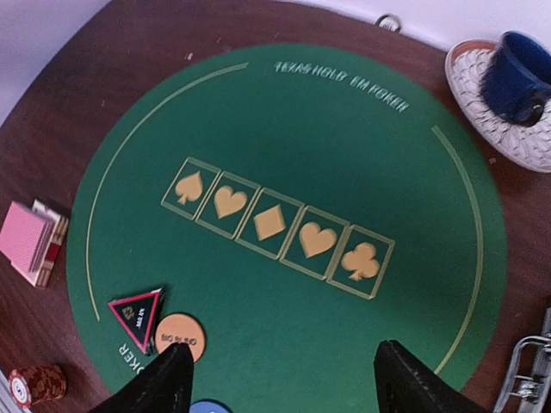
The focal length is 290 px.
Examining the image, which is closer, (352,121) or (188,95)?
(352,121)

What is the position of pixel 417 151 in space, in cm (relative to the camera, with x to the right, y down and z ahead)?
(14.6, -5.6, 28.2)

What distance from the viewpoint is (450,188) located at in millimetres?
266

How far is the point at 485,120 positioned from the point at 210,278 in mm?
352

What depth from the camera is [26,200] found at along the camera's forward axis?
12.17 inches

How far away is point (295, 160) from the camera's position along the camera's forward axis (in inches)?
11.35

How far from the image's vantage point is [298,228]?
0.868 feet

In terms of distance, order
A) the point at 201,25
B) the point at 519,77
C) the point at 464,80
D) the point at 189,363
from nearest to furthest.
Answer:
the point at 189,363, the point at 519,77, the point at 464,80, the point at 201,25

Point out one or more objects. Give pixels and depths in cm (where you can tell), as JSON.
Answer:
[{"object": "green mat", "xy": [284, 112], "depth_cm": 31.0}, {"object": "orange round button disc", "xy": [182, 331], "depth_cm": 23.8}, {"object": "dark blue mug", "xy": [516, 77], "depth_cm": 21.7}, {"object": "blue round button disc", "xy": [211, 406]}]

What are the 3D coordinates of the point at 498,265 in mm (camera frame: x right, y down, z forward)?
(222, 62, 234)

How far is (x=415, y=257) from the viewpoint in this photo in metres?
0.247

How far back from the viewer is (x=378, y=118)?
29.9cm

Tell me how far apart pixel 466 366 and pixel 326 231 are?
19.2 centimetres

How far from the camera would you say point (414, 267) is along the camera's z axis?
0.244 metres

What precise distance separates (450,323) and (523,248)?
0.124 metres

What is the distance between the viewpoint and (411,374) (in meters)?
0.069

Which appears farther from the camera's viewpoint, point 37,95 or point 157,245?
point 37,95

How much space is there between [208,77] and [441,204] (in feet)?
1.009
